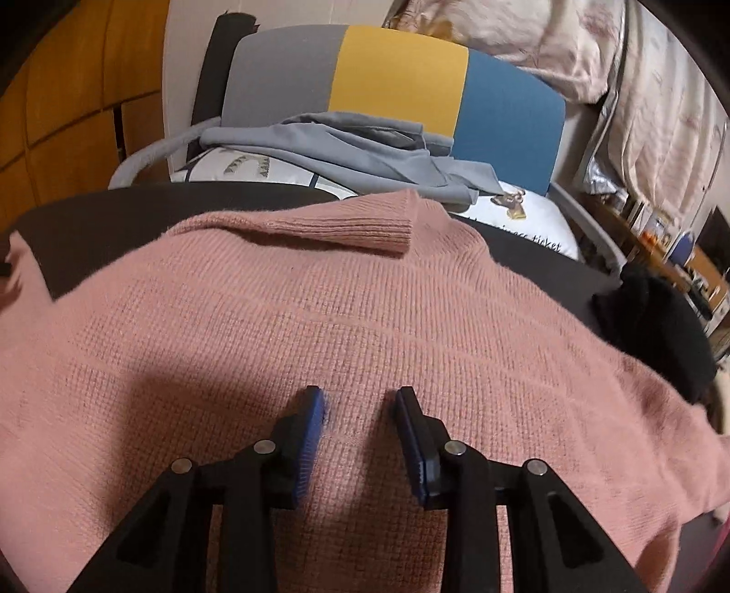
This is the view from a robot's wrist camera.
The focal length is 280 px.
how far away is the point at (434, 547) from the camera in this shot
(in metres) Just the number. 0.08
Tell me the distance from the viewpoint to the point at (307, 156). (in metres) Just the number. 0.57
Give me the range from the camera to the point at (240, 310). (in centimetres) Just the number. 14
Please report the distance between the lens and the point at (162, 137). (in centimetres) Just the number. 91
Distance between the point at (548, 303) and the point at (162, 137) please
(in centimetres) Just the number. 160
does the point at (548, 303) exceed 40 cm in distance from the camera no
